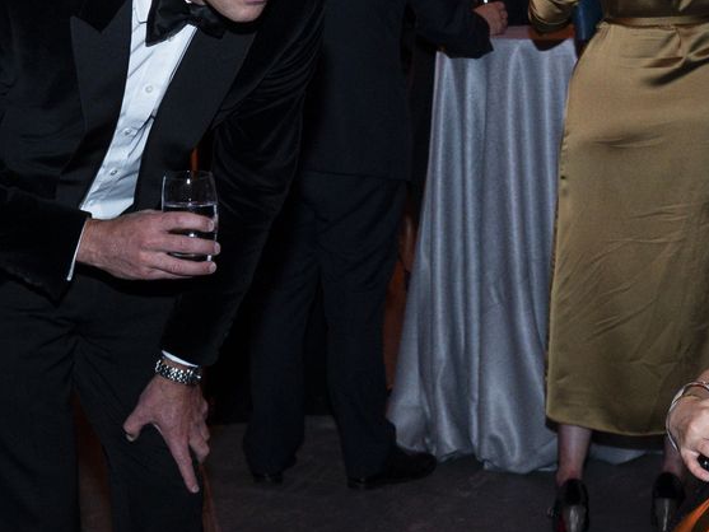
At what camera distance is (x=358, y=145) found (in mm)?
3674

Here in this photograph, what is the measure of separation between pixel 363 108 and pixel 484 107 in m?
0.40

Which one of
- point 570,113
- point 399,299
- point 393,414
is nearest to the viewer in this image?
point 570,113

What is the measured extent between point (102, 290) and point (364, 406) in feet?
5.35

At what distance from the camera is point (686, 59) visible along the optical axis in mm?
3379

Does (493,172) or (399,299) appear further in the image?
(399,299)

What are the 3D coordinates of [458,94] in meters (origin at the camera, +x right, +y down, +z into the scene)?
(0.29, -0.48, 3.93)

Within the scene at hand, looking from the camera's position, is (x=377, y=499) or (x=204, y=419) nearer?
(x=204, y=419)

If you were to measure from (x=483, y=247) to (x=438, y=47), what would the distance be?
1.89 feet

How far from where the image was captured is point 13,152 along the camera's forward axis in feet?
7.10

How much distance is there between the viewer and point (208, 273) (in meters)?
2.10

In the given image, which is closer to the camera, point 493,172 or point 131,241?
point 131,241

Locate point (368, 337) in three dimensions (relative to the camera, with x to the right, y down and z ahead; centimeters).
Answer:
(4, 19, 384)

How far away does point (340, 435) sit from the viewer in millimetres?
3941

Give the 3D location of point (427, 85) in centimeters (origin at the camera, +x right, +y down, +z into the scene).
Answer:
(25, -62, 479)

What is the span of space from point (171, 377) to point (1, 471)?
1.01 ft

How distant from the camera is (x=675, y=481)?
351 centimetres

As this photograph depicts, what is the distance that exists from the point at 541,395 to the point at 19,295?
6.62 feet

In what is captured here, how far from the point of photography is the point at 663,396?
3621 mm

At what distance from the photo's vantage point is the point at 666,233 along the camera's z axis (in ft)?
11.5

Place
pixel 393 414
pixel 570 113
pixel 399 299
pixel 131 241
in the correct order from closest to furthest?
pixel 131 241 → pixel 570 113 → pixel 393 414 → pixel 399 299

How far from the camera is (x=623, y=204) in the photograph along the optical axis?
350 cm

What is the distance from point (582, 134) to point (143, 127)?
152 centimetres
